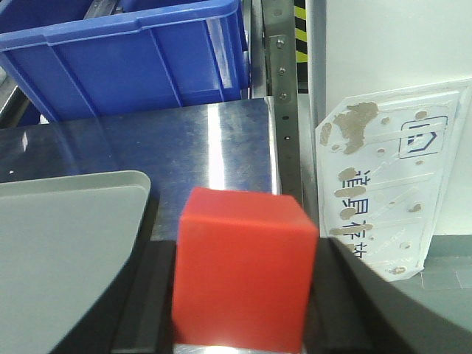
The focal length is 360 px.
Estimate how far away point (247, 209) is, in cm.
10.5
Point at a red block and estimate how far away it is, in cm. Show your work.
Location: (246, 243)
Edge pixels: (176, 264), (311, 275)
Span in the image = √((311 − 176)² + (275 − 264)²) = 135 px
Physical span ≈ 3.5 cm
Depth = focal length × physical span / span in the image = 360 × 3.5 / 135 = 9.3 cm
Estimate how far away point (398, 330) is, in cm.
7.6
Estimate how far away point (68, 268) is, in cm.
34.9
